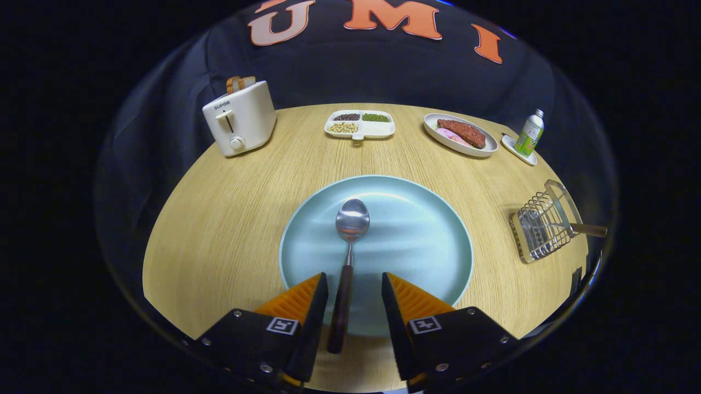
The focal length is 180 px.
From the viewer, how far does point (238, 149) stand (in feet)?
1.055

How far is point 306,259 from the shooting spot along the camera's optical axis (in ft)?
0.606

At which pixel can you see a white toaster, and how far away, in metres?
[240, 119], 0.269 metres

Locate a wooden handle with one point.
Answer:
(589,230)

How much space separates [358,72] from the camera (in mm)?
490

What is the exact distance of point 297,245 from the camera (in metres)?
0.190

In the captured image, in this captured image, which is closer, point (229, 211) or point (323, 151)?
point (229, 211)

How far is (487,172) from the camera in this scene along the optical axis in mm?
290

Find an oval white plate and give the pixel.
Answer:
[487, 148]

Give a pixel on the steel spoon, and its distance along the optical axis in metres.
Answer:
(349,249), 0.191 metres

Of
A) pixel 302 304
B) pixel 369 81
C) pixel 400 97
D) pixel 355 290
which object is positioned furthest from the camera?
pixel 400 97

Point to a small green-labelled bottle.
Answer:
(530, 134)

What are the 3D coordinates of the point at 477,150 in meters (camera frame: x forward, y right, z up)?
(0.291, 0.251, 0.127)

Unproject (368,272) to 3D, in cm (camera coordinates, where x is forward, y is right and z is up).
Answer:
(18.1, 1.5, -8.5)

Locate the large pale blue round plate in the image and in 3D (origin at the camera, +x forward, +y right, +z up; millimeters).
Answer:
(427, 241), at (201, 87, -51)

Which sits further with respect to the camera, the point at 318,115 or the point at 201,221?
the point at 318,115

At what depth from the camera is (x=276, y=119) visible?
480mm

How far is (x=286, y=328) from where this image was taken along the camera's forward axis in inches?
2.35

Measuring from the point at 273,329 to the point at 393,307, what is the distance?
7.2 cm

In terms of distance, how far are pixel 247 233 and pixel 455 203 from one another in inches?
11.96

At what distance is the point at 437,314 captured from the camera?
0.069m

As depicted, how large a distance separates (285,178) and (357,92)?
540 mm

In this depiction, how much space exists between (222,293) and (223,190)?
213mm
